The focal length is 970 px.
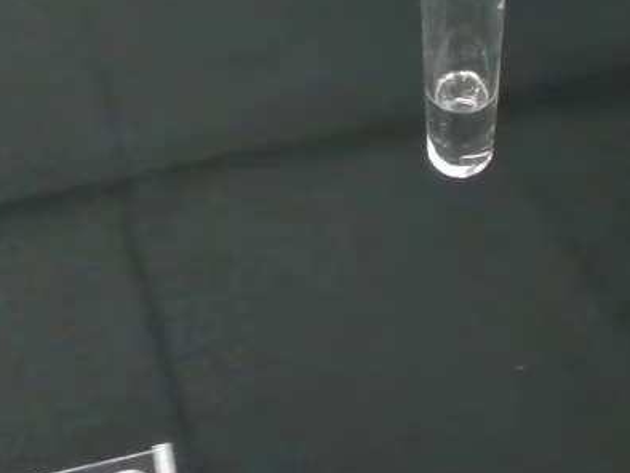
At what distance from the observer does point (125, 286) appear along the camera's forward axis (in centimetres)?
48.8

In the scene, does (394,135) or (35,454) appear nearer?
(35,454)

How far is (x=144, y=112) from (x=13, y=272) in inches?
4.85

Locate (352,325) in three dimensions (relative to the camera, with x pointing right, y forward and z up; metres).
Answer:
(0.018, 0.478, -0.043)

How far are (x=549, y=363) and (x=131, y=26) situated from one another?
326 millimetres

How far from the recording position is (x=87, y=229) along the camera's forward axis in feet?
1.670

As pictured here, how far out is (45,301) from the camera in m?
0.482

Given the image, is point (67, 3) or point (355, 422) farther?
point (67, 3)

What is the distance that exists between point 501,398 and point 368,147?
167mm

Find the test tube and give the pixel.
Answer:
(459, 56)

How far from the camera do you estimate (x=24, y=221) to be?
51.1 centimetres

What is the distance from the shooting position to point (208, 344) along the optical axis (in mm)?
470

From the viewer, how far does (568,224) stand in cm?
52.2

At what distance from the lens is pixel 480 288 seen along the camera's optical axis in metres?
0.494

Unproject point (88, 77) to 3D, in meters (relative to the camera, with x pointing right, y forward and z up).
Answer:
(-0.132, 0.577, 0.094)

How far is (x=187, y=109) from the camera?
0.564 metres

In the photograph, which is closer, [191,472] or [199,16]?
[191,472]

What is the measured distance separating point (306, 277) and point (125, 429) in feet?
0.376
